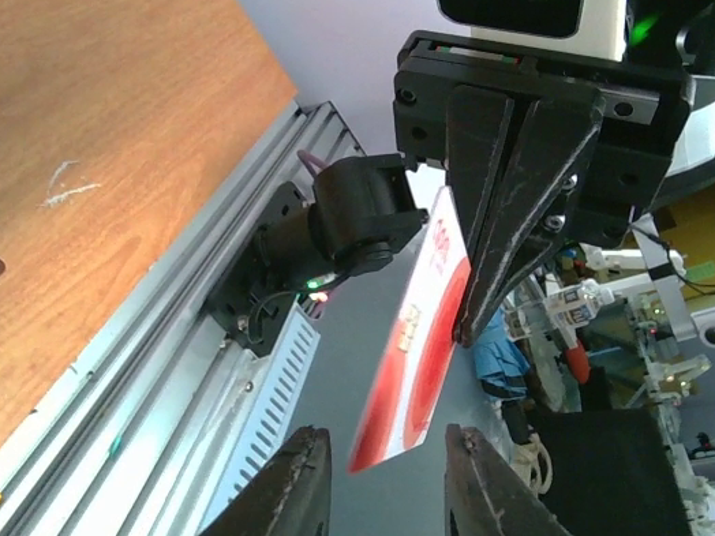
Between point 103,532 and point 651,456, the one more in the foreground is point 103,532.
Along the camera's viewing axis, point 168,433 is 0.354 m out.
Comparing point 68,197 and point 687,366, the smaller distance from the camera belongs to point 68,197.
